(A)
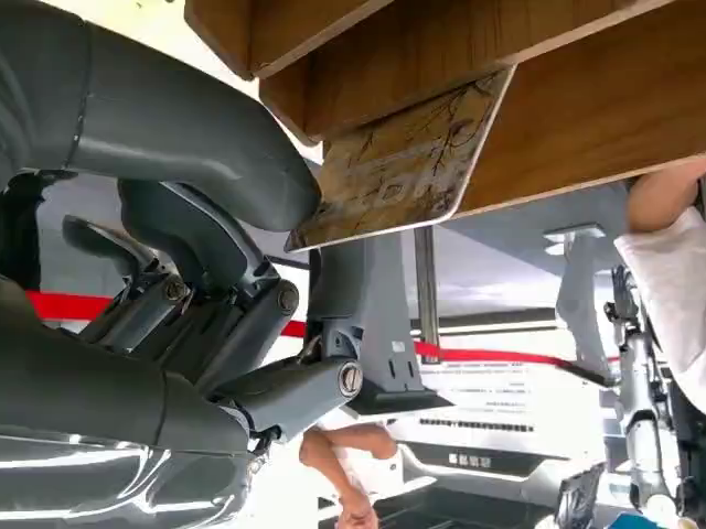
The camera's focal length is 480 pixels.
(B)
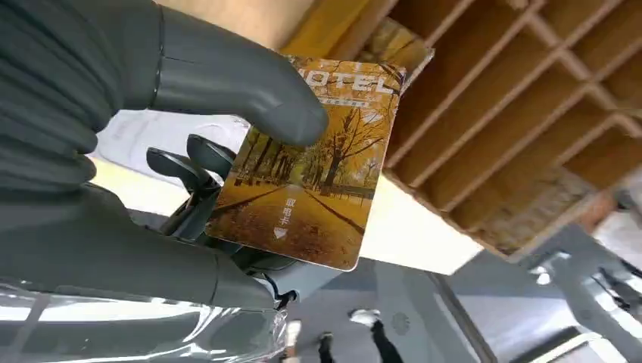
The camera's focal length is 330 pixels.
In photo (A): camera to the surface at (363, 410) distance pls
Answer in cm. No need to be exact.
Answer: 116 centimetres
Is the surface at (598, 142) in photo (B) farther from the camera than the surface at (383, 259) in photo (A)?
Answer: no
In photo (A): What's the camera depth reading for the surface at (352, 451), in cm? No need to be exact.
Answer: 208 centimetres
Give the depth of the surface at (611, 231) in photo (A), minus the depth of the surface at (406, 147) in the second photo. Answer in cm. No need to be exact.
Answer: 309 centimetres
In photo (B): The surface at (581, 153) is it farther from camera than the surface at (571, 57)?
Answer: yes
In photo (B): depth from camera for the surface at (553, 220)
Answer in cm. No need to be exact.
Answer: 17 centimetres
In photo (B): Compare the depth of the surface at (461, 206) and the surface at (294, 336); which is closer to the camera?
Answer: the surface at (461, 206)
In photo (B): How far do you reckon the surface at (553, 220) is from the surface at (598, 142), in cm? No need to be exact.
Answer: 6 centimetres
